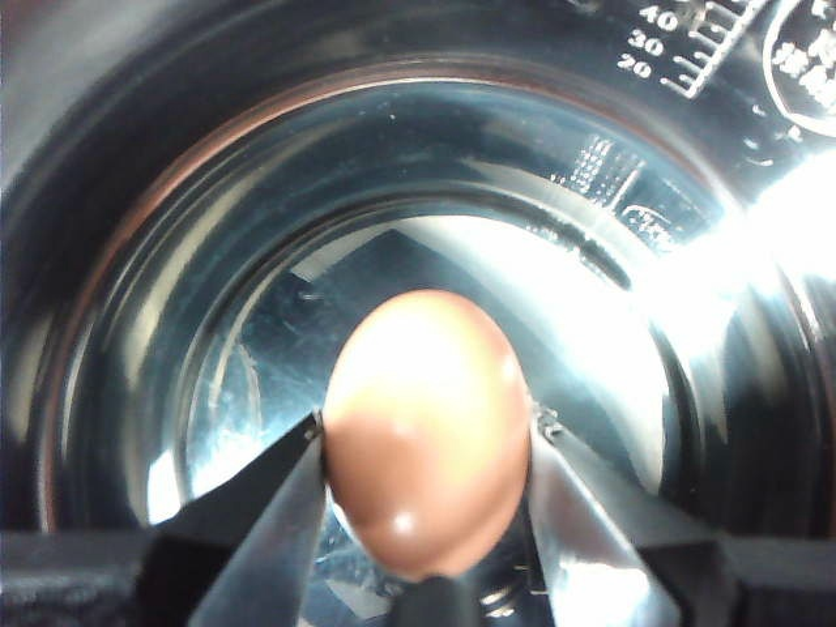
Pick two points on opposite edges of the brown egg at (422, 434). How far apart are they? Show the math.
True size ≈ 4.0 cm
Endpoints: (324, 440), (527, 429)
Apparent size = √((527 − 324)² + (440 − 429)²) = 203 px
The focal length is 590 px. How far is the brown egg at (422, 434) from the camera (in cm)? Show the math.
Distance = focal length × true size / apparent size = 590 × 4.0 / 203 = 11.6 cm
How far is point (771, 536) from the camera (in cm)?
13.5
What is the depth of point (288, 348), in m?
0.175
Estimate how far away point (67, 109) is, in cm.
10.8
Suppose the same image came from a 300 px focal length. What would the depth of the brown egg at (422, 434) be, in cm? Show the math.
Distance = focal length × true size / apparent size = 300 × 4.0 / 203 = 5.9 cm
